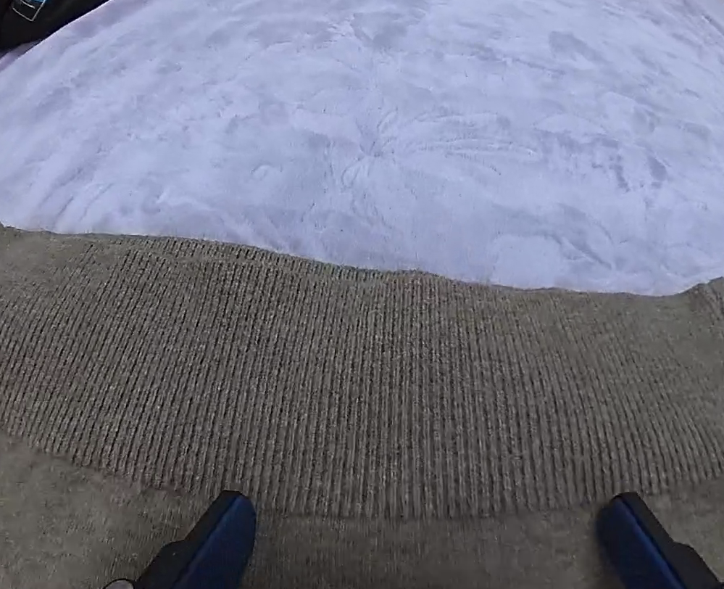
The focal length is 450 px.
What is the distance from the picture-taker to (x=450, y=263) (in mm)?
146

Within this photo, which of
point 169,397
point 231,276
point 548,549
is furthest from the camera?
point 231,276

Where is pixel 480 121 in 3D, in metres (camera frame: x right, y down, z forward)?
(0.051, -0.081, 0.189)

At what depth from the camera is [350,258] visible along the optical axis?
0.474 ft

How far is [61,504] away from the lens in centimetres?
9.2

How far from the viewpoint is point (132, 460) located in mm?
100

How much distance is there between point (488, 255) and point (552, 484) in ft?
0.262

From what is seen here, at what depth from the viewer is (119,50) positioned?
239mm

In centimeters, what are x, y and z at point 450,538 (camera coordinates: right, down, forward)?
(2.0, 5.6, 9.1)

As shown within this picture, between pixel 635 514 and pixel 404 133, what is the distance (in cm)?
16.2

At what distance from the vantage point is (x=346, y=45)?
0.719 ft

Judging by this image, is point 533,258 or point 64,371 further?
point 533,258

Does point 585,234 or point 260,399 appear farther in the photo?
point 585,234

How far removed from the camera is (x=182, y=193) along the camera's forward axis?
0.159m

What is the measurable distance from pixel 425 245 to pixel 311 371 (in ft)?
0.198

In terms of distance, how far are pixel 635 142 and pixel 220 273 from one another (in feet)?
0.675

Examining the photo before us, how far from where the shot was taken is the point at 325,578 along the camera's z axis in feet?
0.283

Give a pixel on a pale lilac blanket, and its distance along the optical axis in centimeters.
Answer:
(439,96), 19.7 centimeters
